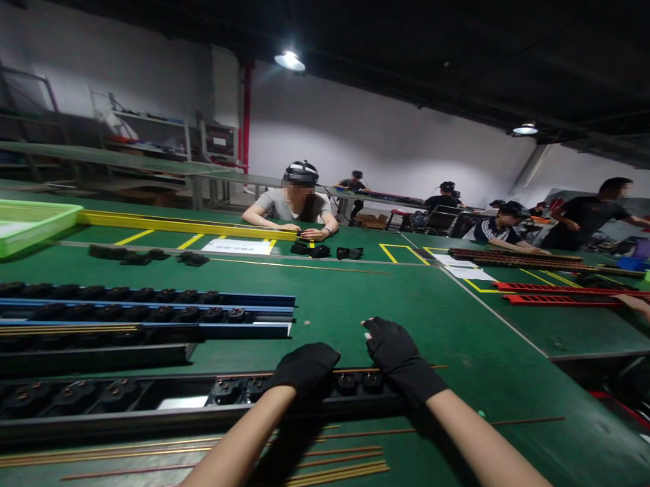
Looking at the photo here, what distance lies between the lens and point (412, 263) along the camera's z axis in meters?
1.013

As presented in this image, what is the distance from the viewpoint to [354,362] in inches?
17.76

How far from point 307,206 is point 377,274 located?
88.6 cm

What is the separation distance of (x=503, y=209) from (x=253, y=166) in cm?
657.2

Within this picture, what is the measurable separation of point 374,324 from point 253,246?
745 mm

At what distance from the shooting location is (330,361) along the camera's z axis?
0.358 m

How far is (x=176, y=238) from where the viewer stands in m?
1.430

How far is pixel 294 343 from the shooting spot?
50.5 centimetres

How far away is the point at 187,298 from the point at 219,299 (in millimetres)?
62

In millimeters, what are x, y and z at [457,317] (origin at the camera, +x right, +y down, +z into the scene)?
(401, 299, 612)

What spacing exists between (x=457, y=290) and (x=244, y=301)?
0.731 meters

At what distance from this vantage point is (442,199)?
10.872 ft

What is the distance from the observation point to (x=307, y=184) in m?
1.422

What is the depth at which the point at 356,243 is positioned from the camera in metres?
1.204

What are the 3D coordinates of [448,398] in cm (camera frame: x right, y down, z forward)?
(16.9, 28.4, 27.8)

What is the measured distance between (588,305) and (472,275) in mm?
499

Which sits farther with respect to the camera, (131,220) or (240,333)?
(131,220)

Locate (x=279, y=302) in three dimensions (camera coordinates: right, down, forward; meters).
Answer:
(-0.109, 0.201, 0.613)

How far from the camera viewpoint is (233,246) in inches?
39.62
